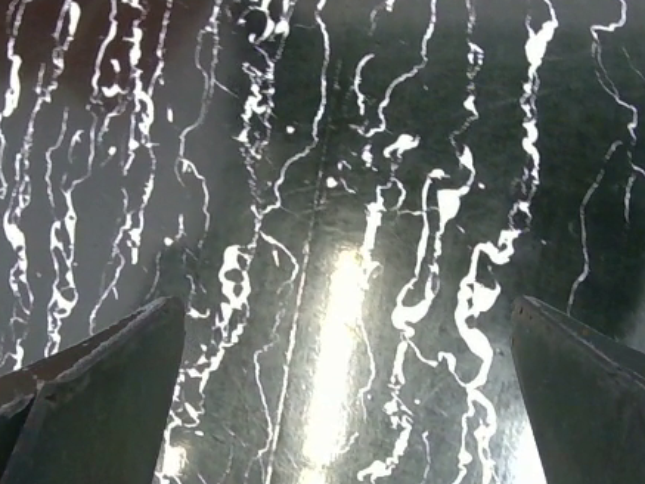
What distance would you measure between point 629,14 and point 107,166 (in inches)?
15.00

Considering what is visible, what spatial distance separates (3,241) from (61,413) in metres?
0.476

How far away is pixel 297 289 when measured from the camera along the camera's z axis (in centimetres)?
39.6

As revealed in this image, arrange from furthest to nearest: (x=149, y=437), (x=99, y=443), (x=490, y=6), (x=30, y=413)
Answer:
(x=490, y=6) > (x=149, y=437) > (x=99, y=443) > (x=30, y=413)

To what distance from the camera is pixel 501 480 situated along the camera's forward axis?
1.117 ft

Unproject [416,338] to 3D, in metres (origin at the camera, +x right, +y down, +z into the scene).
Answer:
(0.060, 0.061, 0.363)

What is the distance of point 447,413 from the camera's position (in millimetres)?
354

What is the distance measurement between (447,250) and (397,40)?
0.140 m

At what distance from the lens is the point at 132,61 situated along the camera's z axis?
1.496ft

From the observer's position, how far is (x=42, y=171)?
489 mm

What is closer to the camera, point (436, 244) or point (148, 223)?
point (436, 244)

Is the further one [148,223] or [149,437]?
[148,223]

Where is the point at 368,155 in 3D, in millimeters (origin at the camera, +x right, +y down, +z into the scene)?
(30, -57, 379)

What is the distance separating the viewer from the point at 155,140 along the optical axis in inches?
17.51

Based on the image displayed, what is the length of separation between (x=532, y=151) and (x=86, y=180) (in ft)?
1.117

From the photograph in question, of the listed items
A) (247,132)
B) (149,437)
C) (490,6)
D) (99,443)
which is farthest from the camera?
(247,132)

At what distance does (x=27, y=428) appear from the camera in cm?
8.0

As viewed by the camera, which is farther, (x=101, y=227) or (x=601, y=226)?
(x=101, y=227)

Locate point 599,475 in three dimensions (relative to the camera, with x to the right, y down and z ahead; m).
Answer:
(0.047, 0.039, 0.095)

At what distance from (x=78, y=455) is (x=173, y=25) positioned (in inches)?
16.01

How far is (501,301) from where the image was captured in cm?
34.3

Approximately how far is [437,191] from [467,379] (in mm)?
118

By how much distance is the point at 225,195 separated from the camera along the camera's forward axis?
1.377 feet
